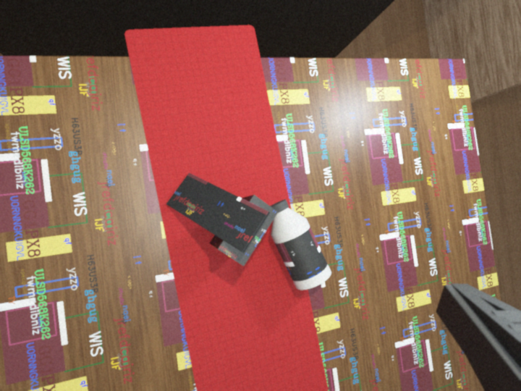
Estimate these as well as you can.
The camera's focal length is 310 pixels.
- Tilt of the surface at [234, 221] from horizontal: 48 deg
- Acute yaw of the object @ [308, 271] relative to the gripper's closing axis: 63 deg
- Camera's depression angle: 74 deg
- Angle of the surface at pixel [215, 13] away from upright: 0 deg
